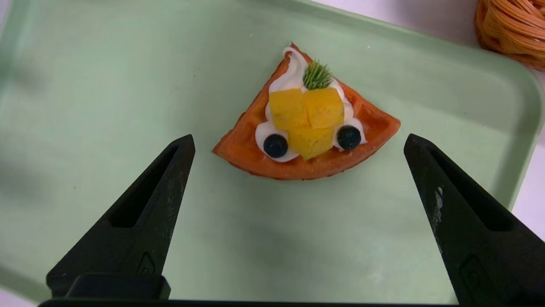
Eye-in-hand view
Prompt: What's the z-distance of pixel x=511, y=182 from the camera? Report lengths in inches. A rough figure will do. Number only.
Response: 7

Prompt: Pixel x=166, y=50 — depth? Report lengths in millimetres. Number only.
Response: 207

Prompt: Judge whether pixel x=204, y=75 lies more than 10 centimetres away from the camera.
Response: yes

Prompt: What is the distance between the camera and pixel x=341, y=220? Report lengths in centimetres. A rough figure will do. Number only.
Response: 19

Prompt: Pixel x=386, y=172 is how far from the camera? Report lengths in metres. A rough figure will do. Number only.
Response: 0.19

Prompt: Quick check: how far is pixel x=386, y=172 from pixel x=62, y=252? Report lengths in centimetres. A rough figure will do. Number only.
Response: 25

